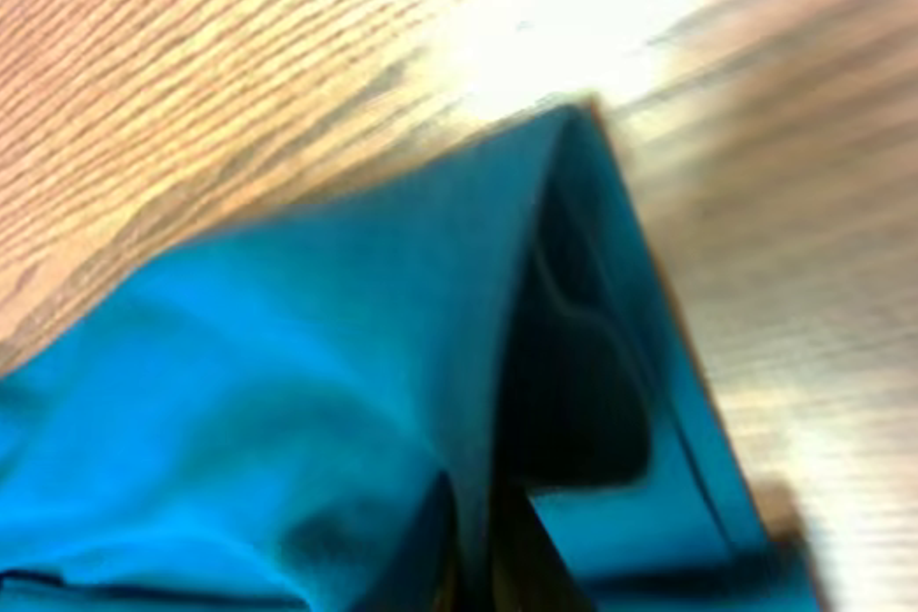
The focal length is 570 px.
**From the wrist camera view, how far is the teal fabric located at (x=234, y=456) from the fingertips? Roughly is fine. Say it as you would aloud.**
Sixteen centimetres.

